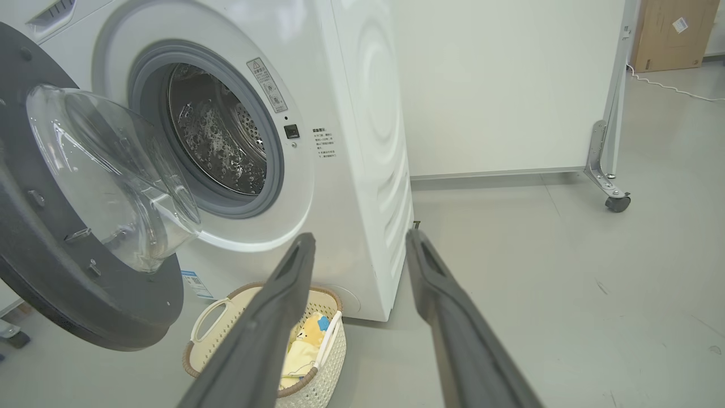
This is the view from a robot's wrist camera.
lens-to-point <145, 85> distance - 0.497 m.
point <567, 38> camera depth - 0.804 m.
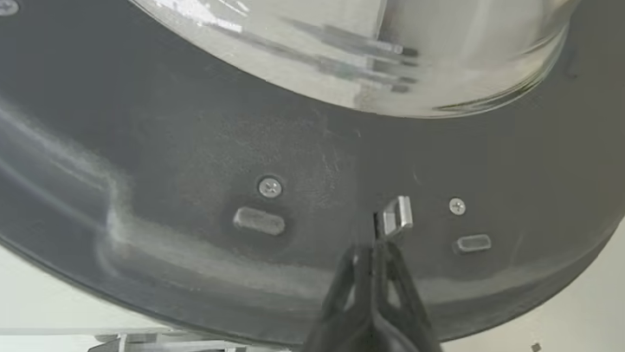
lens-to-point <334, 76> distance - 0.172 m.
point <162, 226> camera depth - 0.145 m.
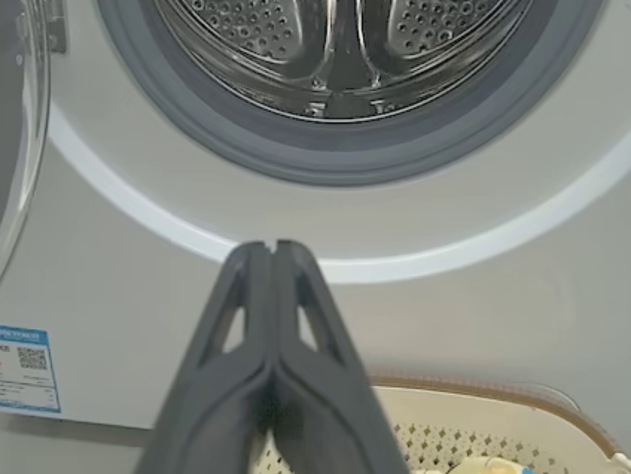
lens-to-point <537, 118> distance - 0.507 m.
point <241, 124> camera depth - 0.524 m.
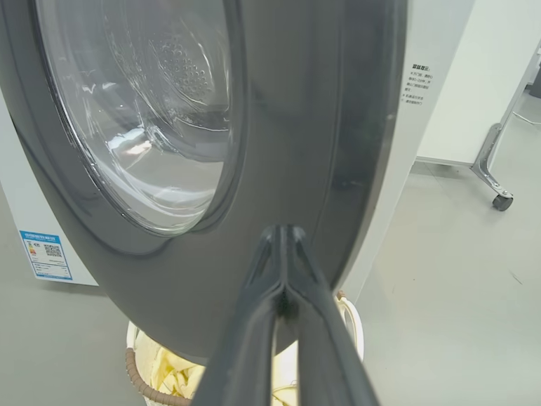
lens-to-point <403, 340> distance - 0.650 m.
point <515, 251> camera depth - 0.927 m.
